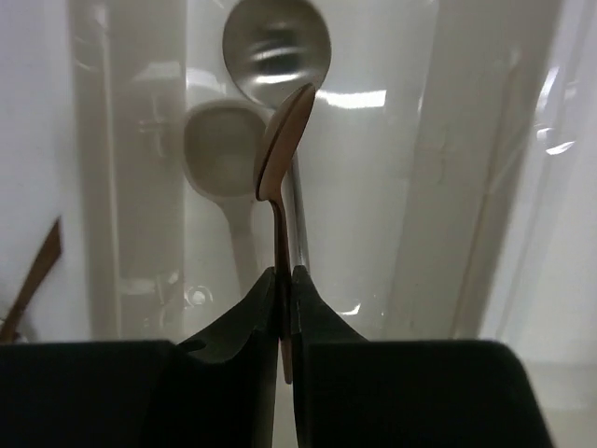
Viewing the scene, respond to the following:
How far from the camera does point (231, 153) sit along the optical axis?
0.608 feet

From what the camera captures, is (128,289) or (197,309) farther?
(197,309)

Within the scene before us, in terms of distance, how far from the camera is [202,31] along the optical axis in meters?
0.174

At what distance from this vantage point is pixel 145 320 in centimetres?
17.1

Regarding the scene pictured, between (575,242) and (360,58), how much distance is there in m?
0.157

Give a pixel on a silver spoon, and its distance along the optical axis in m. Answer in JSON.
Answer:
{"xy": [277, 42], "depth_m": 0.162}

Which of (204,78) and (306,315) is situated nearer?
(306,315)

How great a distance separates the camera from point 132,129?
14.0 centimetres

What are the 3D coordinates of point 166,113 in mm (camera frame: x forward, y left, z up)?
(168, 61, 52)

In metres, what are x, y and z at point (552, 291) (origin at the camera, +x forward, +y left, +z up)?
(0.215, -0.148, -0.038)

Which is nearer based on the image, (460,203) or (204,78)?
(460,203)

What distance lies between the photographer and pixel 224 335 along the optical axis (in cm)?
8.0

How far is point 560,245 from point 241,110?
190 mm

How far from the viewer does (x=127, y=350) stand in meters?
0.033

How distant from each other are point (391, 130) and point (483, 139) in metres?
0.067

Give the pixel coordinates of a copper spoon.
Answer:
[282,150]

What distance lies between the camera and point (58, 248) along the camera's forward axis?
20.7cm

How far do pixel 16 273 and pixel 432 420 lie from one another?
256 mm

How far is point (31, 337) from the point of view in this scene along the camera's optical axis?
0.739ft
